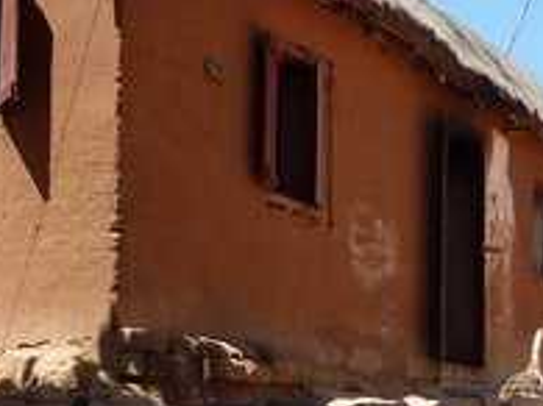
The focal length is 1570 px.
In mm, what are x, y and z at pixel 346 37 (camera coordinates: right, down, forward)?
(488, -1069, 10180)

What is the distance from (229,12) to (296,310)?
5.84 feet

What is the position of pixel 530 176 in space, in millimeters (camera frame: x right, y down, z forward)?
(2215, -231, 13319)

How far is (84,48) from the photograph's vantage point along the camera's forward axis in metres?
8.14

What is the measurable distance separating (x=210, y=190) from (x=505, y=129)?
15.0 ft

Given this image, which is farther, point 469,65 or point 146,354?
point 469,65

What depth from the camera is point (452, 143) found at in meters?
11.8

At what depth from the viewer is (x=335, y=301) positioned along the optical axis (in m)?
9.72

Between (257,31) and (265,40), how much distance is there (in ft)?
0.24

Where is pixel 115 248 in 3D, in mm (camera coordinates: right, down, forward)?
(-759, 228, 7875)

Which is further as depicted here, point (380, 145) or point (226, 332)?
point (380, 145)

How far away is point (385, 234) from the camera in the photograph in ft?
34.3

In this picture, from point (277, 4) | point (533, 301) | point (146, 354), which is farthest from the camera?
point (533, 301)

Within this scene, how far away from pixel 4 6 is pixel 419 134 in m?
3.67

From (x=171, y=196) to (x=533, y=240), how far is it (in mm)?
5705

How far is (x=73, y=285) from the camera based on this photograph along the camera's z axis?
797 centimetres

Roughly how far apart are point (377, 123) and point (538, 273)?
338 centimetres

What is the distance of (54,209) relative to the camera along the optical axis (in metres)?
8.10

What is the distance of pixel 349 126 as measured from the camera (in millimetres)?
10142

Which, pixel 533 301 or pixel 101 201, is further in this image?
pixel 533 301

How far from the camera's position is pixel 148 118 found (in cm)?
812

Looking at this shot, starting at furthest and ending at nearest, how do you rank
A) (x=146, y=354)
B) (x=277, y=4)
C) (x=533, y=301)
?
(x=533, y=301)
(x=277, y=4)
(x=146, y=354)

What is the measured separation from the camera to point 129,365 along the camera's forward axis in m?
7.79
